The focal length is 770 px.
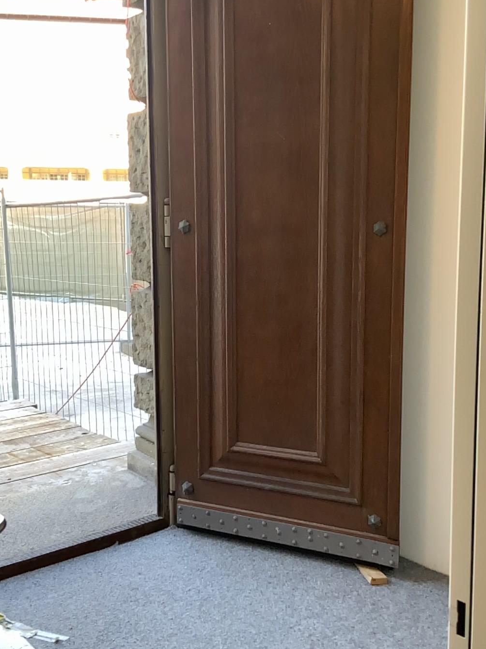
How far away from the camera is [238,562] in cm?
350

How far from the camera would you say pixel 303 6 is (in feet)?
10.5

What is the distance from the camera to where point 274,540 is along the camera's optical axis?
3622 millimetres

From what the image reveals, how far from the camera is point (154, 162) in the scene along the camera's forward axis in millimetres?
3644

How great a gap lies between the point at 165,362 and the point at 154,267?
0.47 metres

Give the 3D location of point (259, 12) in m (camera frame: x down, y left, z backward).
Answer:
(-1.34, -0.07, -3.32)

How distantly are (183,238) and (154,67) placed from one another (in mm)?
795

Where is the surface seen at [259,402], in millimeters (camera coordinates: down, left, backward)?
(359, -78, -3562)

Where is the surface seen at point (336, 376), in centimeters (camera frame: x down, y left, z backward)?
(23, -40, -334)

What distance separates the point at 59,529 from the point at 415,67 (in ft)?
8.86

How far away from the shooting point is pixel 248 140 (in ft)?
11.2

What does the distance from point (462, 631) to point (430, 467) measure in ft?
7.98

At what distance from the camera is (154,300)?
379 cm

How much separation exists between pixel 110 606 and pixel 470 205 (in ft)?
8.65

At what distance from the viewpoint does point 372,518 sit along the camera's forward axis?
3362mm

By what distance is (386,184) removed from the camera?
3.13 metres

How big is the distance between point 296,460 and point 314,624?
77cm

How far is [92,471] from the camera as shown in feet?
15.2
